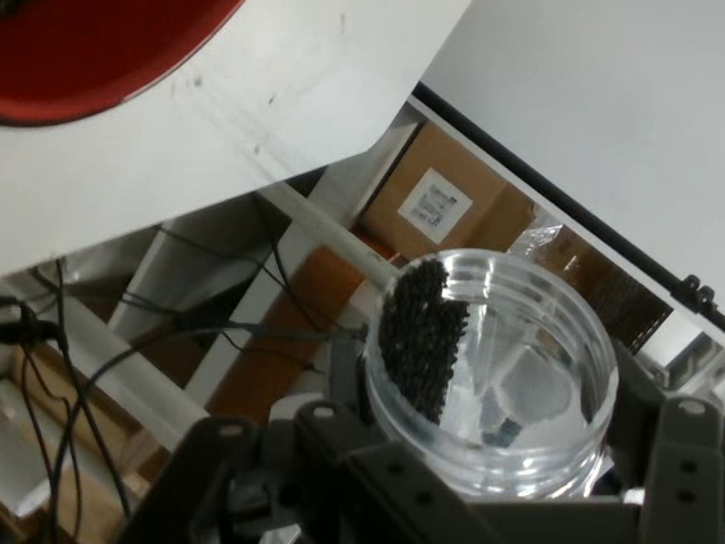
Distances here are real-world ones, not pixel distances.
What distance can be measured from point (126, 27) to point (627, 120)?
3.053 feet

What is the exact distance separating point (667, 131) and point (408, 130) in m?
0.42

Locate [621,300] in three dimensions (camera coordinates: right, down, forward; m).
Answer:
(0.579, 0.064, 1.760)

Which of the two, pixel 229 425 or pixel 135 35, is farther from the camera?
pixel 135 35

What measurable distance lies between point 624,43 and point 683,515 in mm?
1029

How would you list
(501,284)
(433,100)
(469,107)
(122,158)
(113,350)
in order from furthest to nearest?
(469,107), (433,100), (113,350), (122,158), (501,284)

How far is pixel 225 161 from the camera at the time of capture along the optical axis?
19.98 inches

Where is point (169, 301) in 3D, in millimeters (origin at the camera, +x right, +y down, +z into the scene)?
(-398, 61, 1593)

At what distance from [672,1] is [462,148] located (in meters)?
0.41

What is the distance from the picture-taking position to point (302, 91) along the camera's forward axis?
0.54 m

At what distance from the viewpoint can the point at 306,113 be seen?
1.881 feet

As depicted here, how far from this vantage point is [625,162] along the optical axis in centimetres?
108.0

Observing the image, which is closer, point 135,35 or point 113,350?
point 135,35

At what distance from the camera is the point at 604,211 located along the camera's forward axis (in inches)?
43.84

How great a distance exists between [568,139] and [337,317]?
1.524 feet

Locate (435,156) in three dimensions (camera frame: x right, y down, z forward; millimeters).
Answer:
(125, -199, 1340)

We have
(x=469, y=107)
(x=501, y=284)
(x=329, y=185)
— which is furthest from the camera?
(x=329, y=185)

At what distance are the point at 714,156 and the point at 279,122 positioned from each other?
0.71 m

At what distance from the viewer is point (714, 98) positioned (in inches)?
39.68

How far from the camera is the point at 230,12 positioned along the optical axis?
0.862ft

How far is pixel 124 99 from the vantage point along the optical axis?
0.801 feet

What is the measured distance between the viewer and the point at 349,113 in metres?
0.66

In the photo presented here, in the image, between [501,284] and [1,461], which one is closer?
[501,284]
